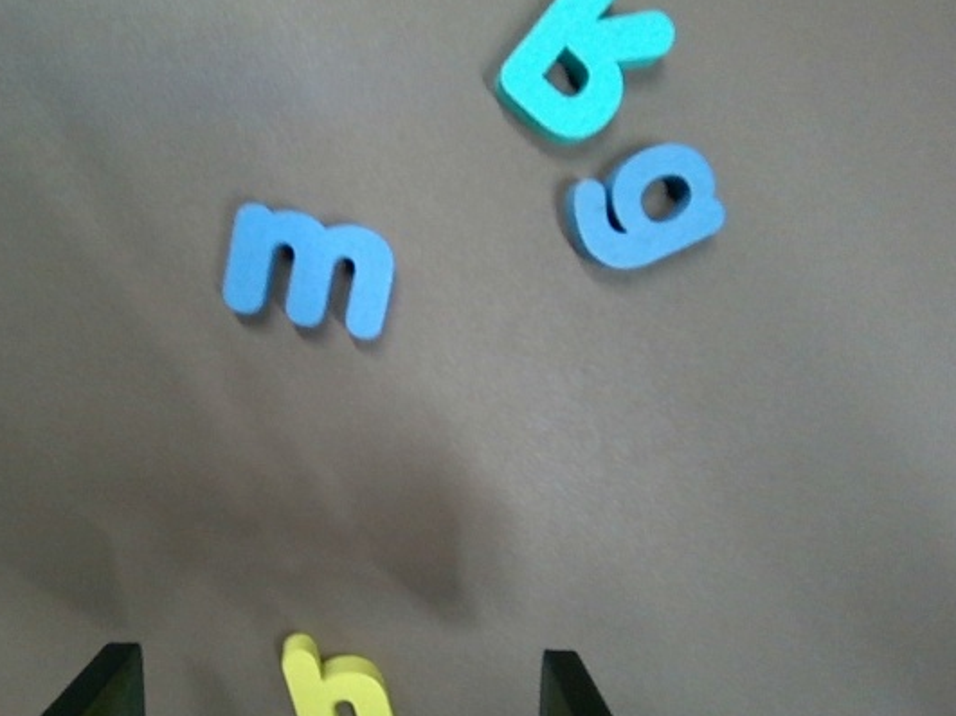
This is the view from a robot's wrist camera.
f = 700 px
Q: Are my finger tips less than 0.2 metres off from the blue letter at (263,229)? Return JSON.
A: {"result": true}
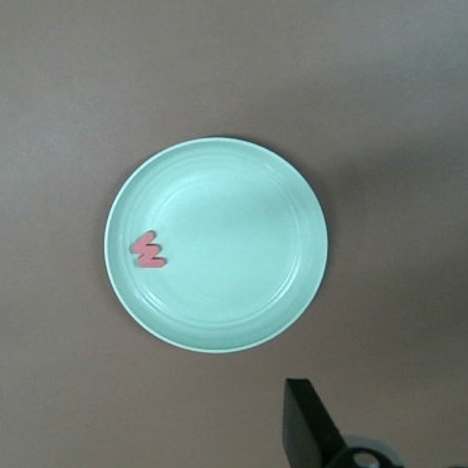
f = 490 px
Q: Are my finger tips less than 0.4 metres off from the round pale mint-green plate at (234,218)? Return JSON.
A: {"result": true}
